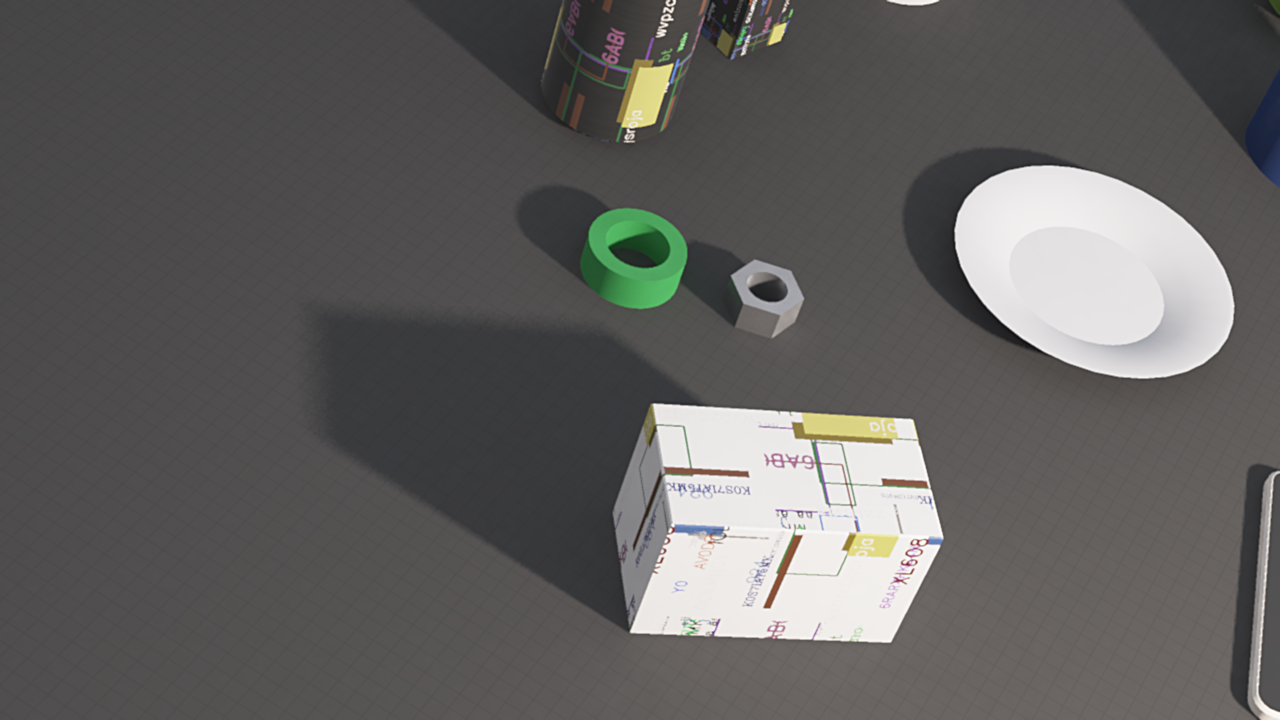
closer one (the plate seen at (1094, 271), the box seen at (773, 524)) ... the box
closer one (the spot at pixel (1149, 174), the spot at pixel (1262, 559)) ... the spot at pixel (1262, 559)
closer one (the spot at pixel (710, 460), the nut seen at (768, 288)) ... the spot at pixel (710, 460)
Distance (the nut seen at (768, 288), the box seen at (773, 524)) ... 0.22 m
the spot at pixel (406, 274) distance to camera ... 1.17 m
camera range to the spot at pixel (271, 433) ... 1.08 m
